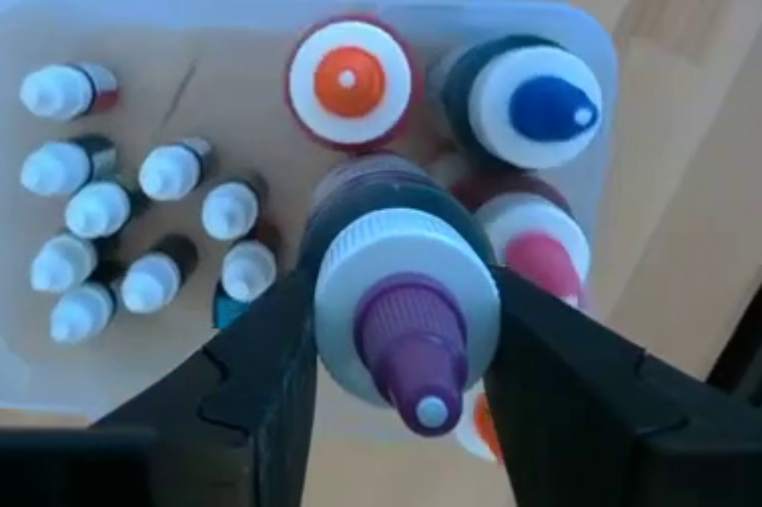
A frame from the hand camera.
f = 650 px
The longest measurement of the purple-tipped bottle at x=404, y=307 is around 2.0 cm.
The span of the purple-tipped bottle at x=404, y=307 from edge to edge is 1.3 cm.
The Euclidean distance from the purple-tipped bottle at x=404, y=307 to the orange-tipped bottle at x=351, y=81 measures 6.1 cm.
